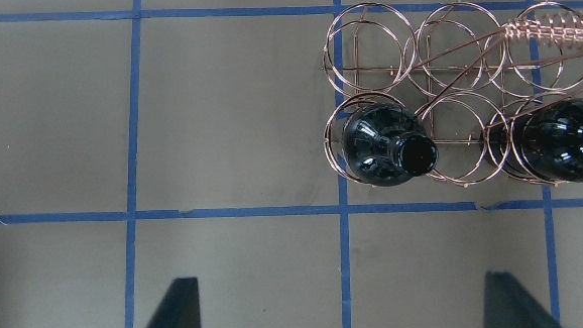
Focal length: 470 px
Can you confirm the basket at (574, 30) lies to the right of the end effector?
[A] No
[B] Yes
[B]
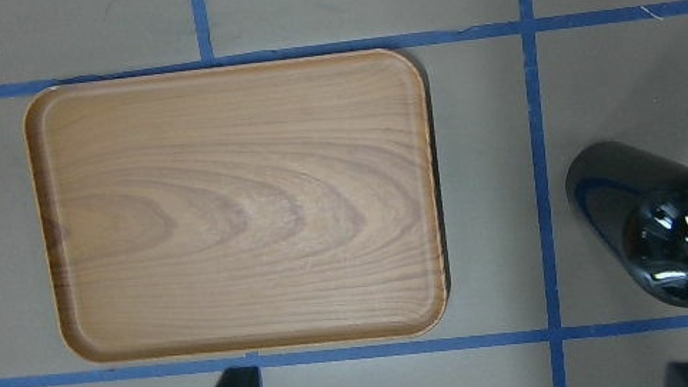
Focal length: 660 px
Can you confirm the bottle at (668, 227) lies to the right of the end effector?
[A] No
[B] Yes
[B]
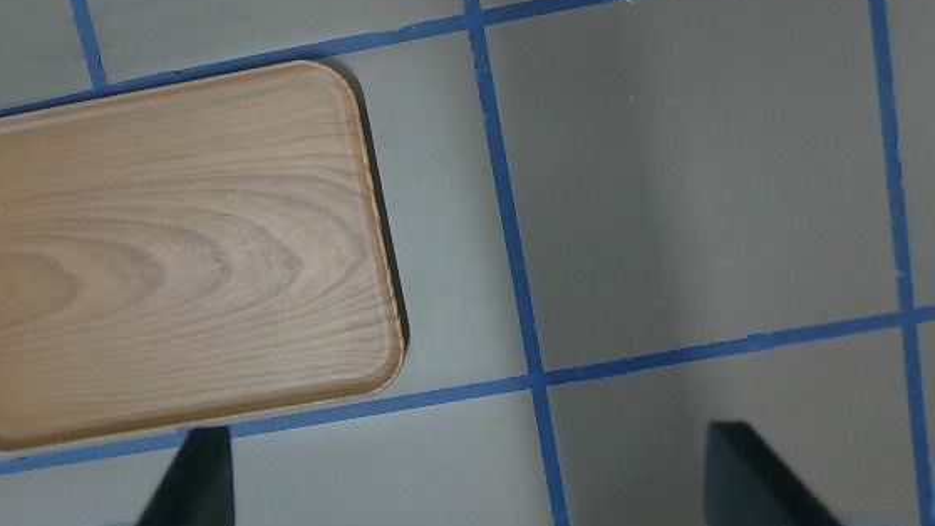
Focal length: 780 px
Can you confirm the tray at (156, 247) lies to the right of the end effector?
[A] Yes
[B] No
[B]
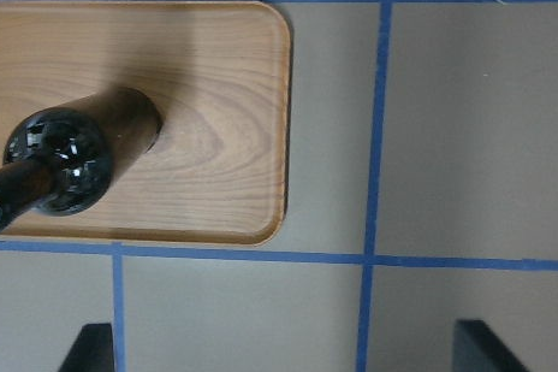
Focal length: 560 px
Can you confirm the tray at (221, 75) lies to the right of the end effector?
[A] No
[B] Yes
[A]
